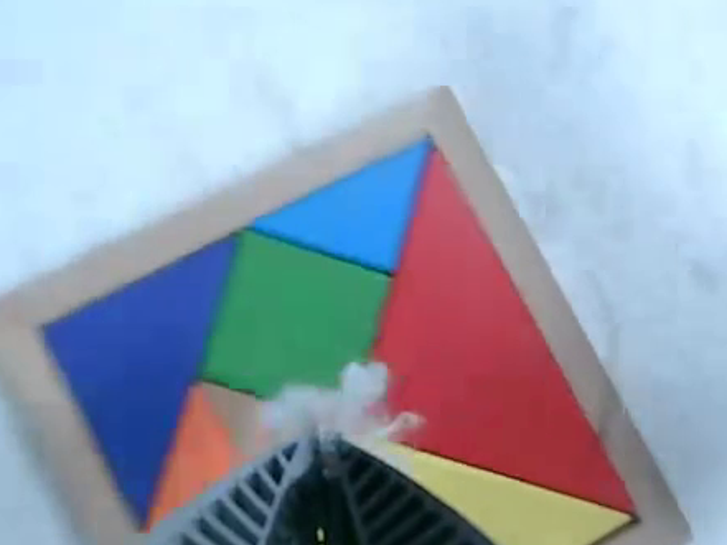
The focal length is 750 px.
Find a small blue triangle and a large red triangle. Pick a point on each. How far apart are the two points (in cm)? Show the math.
Small blue triangle: at (351, 219), depth ≈ 16.4 cm
Large red triangle: at (462, 346), depth ≈ 16.6 cm
Difference in the image plane ≈ 3.7 cm
Depth difference = 16.6 - 16.4 = 0.2 cm
Total distance = sqrt(difference in the image plane^2 + depth difference^2) = sqrt(3.7^2 + 0.2^2) = 3.7 cm
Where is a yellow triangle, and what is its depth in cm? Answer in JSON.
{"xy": [543, 527], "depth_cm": 16.8}
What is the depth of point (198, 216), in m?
0.160
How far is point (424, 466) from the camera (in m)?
0.165
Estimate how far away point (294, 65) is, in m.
0.170
